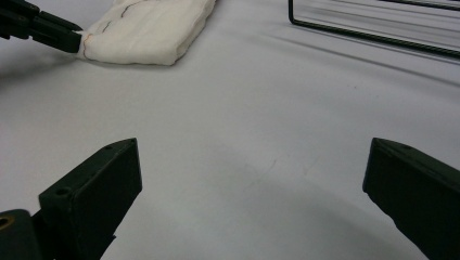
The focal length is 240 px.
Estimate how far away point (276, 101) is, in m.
0.17
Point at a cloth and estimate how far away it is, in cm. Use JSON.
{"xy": [145, 31], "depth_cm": 23.5}
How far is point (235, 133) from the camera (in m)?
0.16
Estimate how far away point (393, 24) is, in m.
0.20
